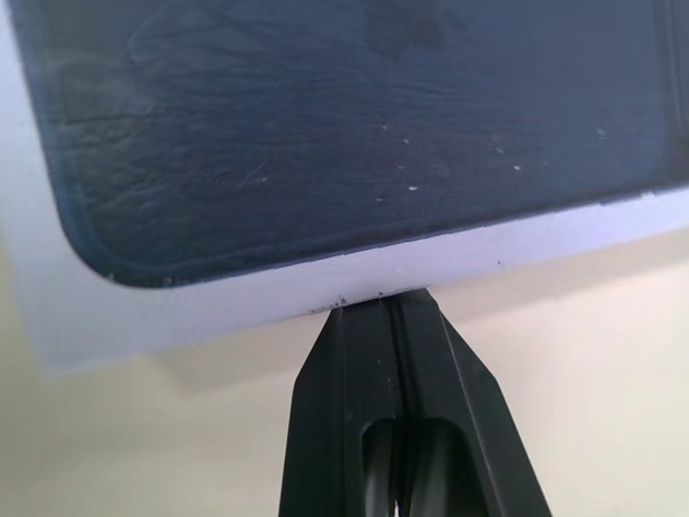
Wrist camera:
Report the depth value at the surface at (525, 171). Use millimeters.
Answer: 102 millimeters
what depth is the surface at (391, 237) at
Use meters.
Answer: 0.093 meters
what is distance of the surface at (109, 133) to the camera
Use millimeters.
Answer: 81 millimeters
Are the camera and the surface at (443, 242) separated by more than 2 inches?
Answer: Yes
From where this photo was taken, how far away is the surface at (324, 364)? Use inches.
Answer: 2.7 inches
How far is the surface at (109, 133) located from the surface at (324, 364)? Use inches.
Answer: 2.3 inches
